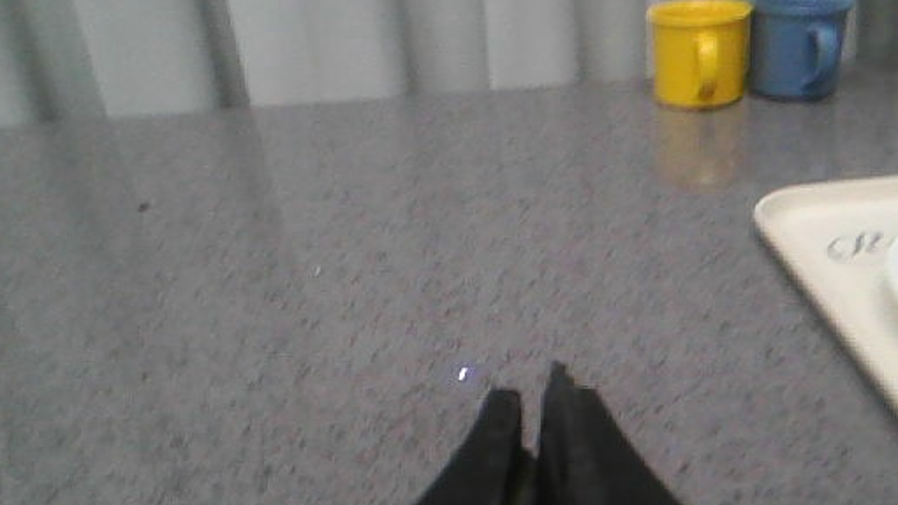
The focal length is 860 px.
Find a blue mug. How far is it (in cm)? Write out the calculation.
Position in the image: (798, 27)
Edge pixels: (751, 42), (840, 48)
Apparent span = √((840 - 751)² + (48 - 42)²) = 89 px
Real span ≈ 6.4 cm
Distance = focal length · real span / apparent span = 860 · 6.4 / 89 = 61.8 cm
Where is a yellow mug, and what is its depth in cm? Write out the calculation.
Position in the image: (699, 36)
Edge pixels: (654, 53), (747, 53)
Apparent span = 747 - 654 = 93 px
Real span ≈ 6.8 cm
Distance = focal length · real span / apparent span = 860 · 6.8 / 93 = 62.9 cm
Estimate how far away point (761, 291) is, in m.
0.39
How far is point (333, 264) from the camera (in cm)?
43.9
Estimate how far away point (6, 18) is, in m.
0.67
